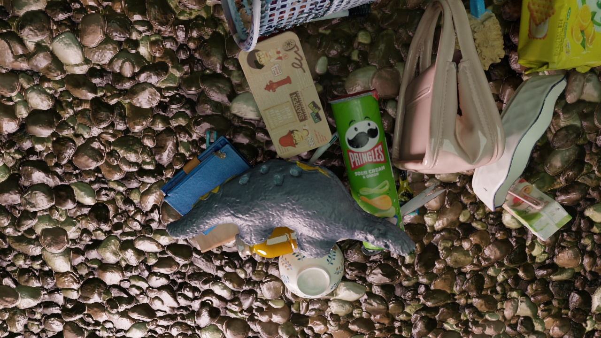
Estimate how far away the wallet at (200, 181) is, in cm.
66.7
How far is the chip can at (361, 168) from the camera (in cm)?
64.5
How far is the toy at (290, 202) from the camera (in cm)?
61.5
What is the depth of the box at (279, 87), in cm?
62.3
